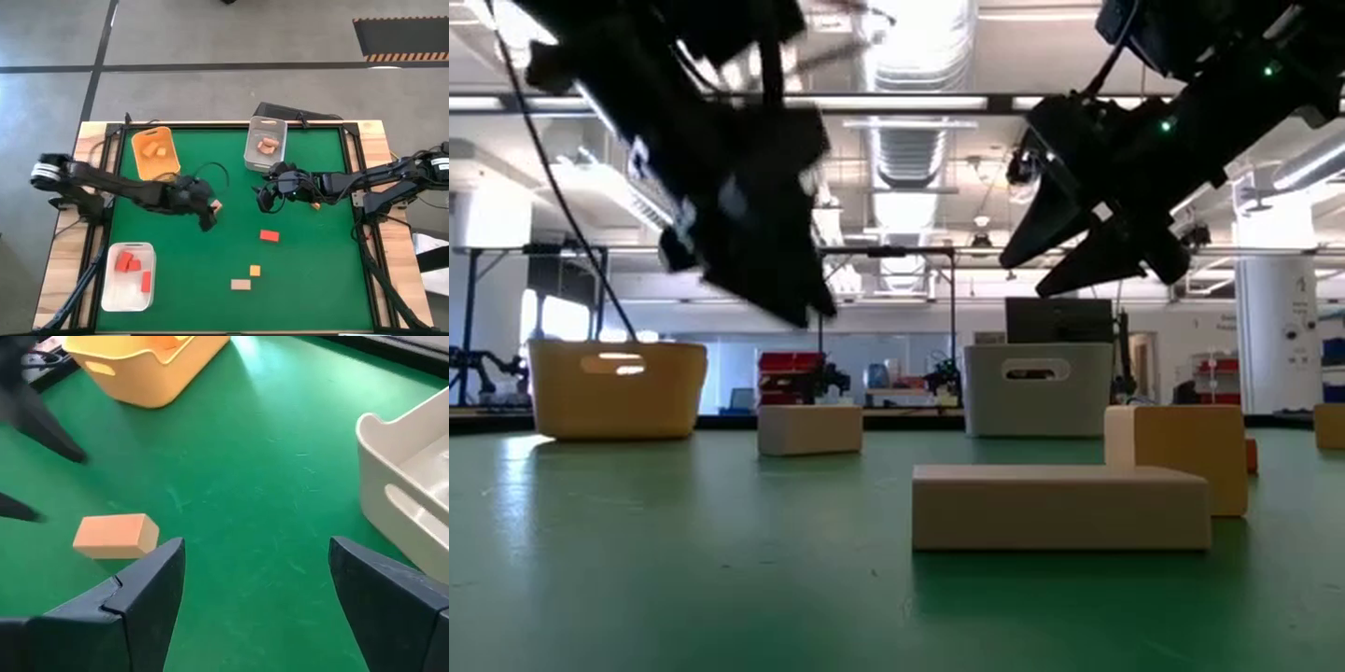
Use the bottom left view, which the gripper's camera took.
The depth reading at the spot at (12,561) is 0.299 m.
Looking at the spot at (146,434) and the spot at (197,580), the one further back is the spot at (146,434).
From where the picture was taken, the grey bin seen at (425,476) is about 0.232 m away.
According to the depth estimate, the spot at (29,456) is 0.391 m from the camera.
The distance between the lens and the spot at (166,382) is 0.343 m.
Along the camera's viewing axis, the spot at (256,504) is 0.263 m out.
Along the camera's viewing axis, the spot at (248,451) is 0.299 m out.
